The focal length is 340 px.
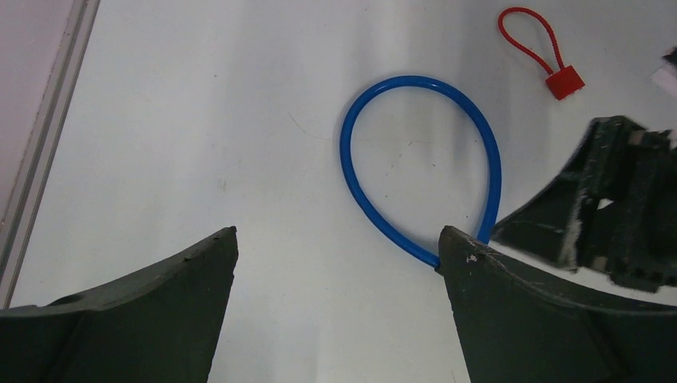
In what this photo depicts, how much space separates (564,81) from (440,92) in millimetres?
149

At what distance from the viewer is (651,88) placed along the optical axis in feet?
1.424

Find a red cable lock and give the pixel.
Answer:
(546,54)

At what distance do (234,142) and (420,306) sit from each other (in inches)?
10.10

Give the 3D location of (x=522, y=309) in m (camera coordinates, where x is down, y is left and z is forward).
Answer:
(0.028, -0.043, 0.082)

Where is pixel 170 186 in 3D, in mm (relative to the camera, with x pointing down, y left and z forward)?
(-6, 174, 348)

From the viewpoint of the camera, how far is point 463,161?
0.385 meters

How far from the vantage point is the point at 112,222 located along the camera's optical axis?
33.4cm

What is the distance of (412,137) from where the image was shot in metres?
0.386

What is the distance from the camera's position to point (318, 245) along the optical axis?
34.8cm

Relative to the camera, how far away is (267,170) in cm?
36.1

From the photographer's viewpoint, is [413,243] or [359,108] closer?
[413,243]

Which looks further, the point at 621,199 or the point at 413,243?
the point at 413,243

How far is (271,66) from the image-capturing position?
390 mm

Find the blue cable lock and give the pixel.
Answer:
(419,159)

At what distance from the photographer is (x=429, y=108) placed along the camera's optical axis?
0.396 m

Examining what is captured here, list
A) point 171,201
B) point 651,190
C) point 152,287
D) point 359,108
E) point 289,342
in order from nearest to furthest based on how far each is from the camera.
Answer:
point 152,287 → point 651,190 → point 289,342 → point 171,201 → point 359,108

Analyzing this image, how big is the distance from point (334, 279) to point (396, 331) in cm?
7.8

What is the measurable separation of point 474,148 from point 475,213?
7.6cm
